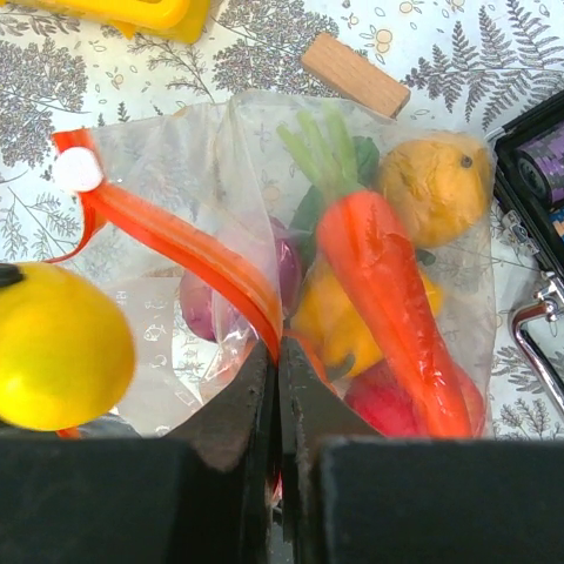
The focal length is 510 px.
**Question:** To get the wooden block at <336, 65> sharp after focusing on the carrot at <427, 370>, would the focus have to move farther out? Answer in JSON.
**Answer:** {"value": "yes"}

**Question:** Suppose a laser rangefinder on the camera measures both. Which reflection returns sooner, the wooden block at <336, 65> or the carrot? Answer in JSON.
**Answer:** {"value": "the carrot"}

